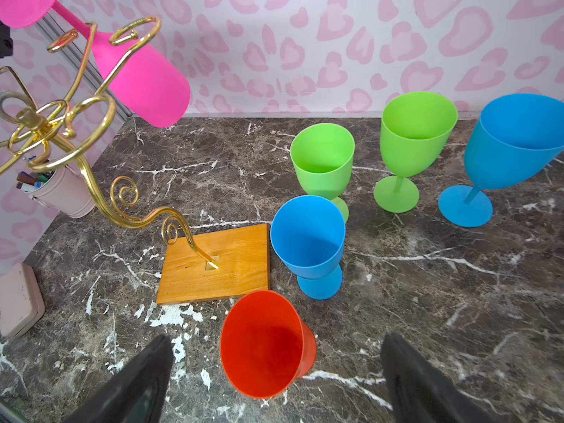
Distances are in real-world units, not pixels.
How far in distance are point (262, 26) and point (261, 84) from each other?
126 millimetres

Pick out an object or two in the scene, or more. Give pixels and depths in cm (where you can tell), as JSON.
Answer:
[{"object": "beige case", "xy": [18, 299], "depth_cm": 48.7}, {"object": "pink wine glass", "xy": [147, 87]}, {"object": "red glass", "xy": [264, 344]}]

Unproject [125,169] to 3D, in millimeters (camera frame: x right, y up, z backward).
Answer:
(-446, 113, -661)

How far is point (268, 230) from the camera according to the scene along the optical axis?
1.484 ft

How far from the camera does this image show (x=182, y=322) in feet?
1.362

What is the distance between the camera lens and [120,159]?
2.261 feet

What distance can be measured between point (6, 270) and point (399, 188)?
976 millimetres

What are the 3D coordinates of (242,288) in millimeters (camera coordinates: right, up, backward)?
(-67, -122, -398)

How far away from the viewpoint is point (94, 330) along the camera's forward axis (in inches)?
17.50

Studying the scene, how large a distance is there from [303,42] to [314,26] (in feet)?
0.117

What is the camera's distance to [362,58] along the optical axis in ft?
1.595

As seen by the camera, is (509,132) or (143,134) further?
(143,134)

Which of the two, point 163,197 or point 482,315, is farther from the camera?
point 163,197

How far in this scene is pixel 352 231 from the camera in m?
0.425

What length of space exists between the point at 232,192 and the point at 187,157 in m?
0.196

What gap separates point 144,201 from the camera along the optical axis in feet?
1.909

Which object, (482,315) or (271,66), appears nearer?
(482,315)

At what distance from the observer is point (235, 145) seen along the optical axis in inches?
23.77
